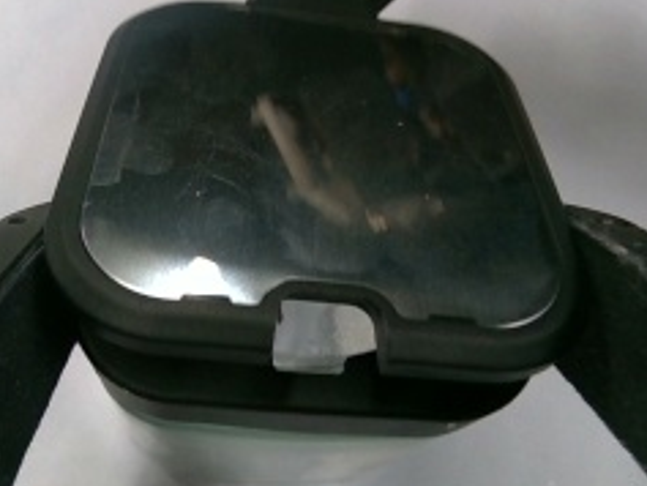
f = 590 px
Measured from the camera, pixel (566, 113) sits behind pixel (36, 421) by 156mm.
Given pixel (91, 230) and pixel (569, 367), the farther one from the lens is pixel (569, 367).
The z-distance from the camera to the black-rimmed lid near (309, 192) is 82mm.
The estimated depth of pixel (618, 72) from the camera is 250mm.
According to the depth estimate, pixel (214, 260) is 74mm from the camera.
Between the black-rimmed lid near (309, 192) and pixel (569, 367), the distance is 49mm.
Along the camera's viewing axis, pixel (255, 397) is 76mm out.
